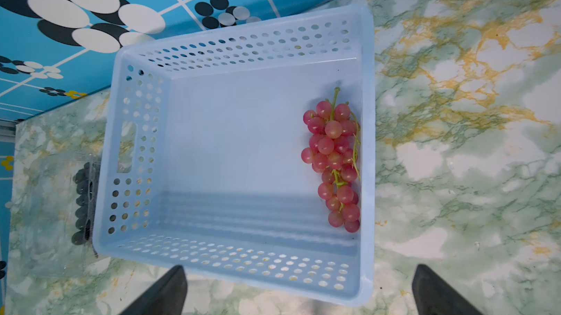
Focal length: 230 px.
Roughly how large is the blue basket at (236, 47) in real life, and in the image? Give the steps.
Real span: about 25.1 cm
Edge pixels: (233, 280), (235, 27)
Span in pixels = sqrt((235 - 233)^2 + (280 - 27)^2) = 253 px
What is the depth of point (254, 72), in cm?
33.9
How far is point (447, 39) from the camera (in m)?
0.268
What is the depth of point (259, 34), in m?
0.267
